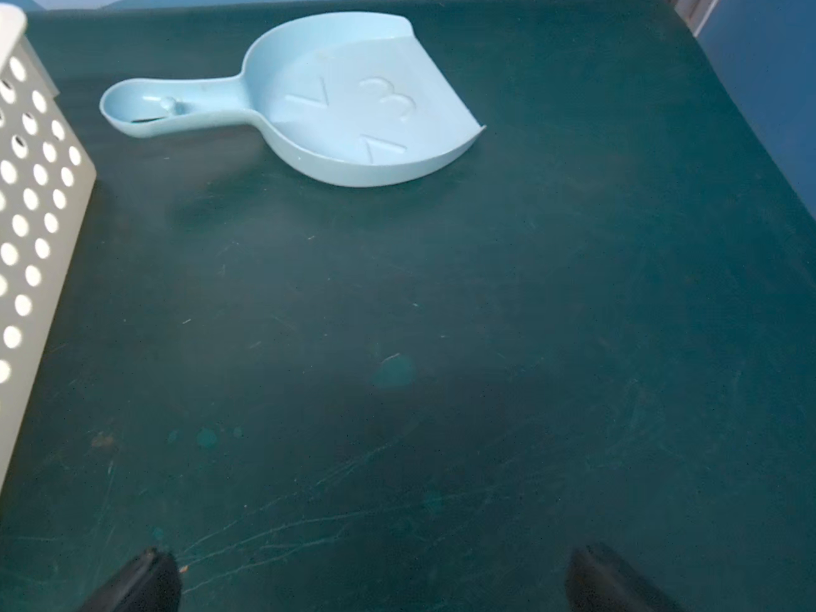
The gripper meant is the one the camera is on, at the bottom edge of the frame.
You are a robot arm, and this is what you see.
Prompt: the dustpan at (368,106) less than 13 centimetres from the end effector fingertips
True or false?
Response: false

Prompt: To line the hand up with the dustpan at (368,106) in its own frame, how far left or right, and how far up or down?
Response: left: 0.4 centimetres, up: 9.3 centimetres

